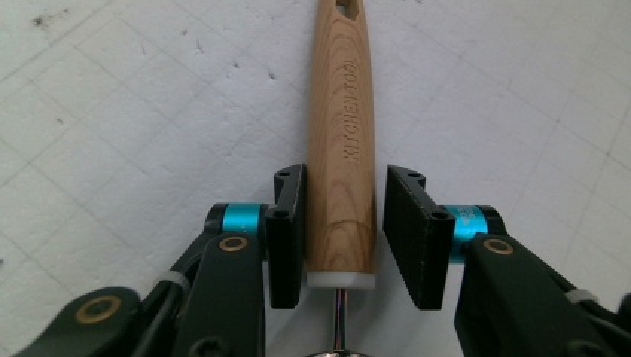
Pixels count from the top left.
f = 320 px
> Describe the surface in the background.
A whitish surface with faint grid lines
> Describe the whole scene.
A black two-jawed gripper with teal bands is positioned around the wood-look handle of a kitchen utensil. The handle has a white collar and a shiny metal shaft at its lower end. It lies on a pale surface marked with faint lines and a few small dark specks.
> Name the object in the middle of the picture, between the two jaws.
A kitchen utensil's wood-look handle
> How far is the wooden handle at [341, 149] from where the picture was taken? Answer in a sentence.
Along the camera's viewing axis, the wooden handle at [341, 149] is 8.9 centimetres out.
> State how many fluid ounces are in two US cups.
Two US cups equal 16 US fluid ounces.
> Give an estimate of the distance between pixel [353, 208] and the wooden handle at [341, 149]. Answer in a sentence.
The estimated distance from the wooden handle at [341, 149] to pixel [353, 208] is 1.7 centimetres.
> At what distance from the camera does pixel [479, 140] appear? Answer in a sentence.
From the lens, pixel [479, 140] is about 12.9 centimetres away.
